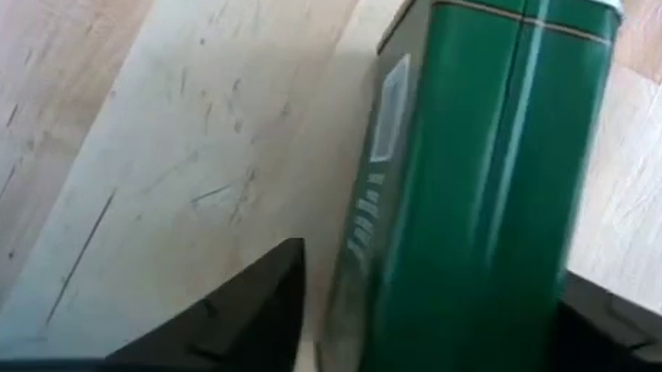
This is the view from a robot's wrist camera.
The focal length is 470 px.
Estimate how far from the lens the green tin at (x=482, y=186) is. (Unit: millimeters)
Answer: 67 mm
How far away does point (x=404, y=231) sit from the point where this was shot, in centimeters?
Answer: 6.7 cm
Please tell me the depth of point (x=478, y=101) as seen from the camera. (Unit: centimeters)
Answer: 6.6 cm
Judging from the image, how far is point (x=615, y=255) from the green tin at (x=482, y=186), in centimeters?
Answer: 8.7 cm
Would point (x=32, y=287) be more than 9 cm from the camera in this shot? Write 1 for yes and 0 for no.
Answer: 1
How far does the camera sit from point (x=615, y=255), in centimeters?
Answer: 12.8 cm
